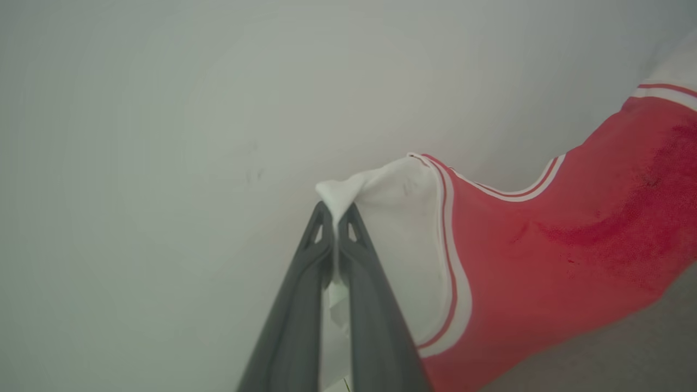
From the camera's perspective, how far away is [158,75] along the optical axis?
0.22 metres

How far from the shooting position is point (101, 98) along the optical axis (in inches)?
8.16

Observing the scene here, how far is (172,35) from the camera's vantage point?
214mm

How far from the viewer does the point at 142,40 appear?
20.7 centimetres
